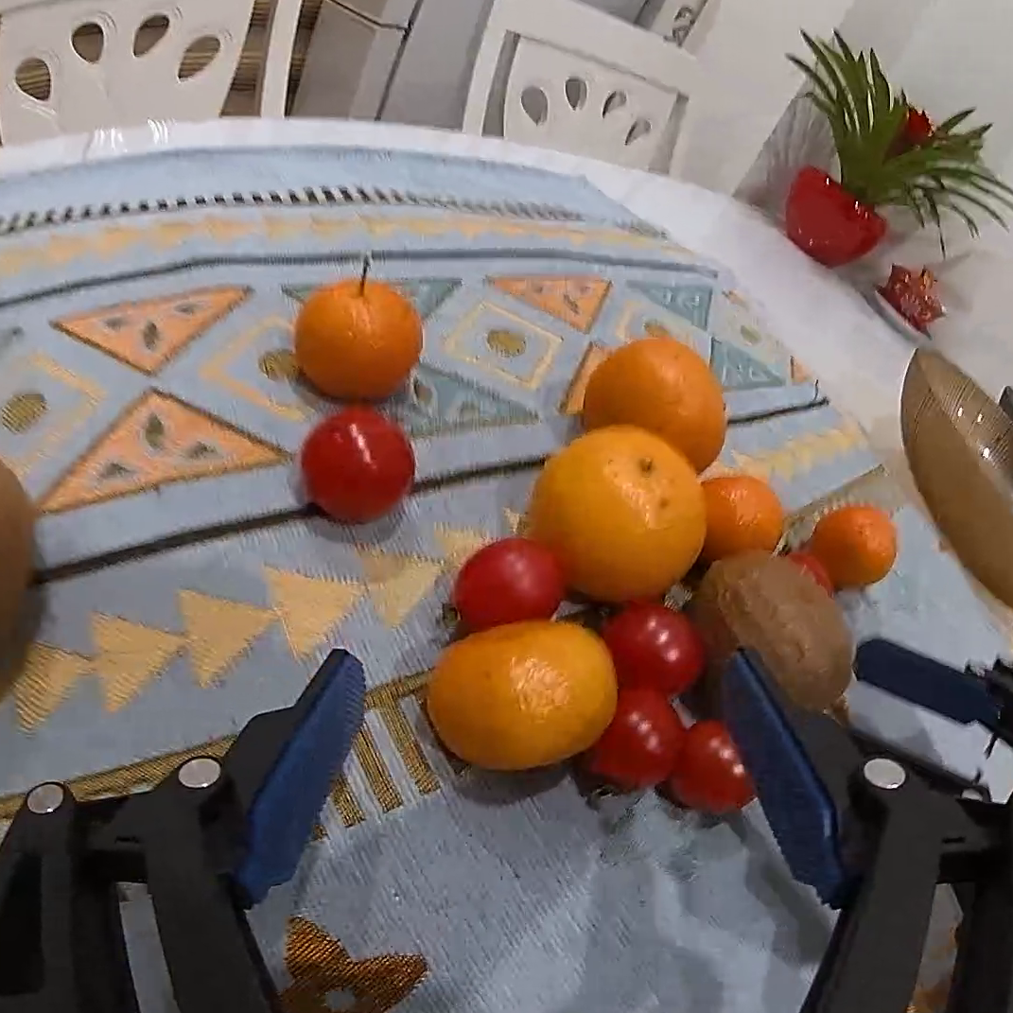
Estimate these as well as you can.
> Suppose the image is cut down the middle and the two halves trade places. Would the red tomato at pixel x=353, y=459 then sit in the left-hand half?
No.
> Is a right pan the correct fix for the red tomato at pixel x=353, y=459 being off-centre?
No.
> The red plant pot at pixel x=831, y=223 would linger in the frame longest under a pan in which direction, left or right?
Right.
> If air were blown at the red plant pot at pixel x=831, y=223 from the photo's middle outward, which way would the red plant pot at pixel x=831, y=223 be pushed, right or left?
Right.
> Suppose the image is a map with north at the top. Is the round tomato at pixel x=653, y=642 north of the red tomato at pixel x=353, y=459?
No.
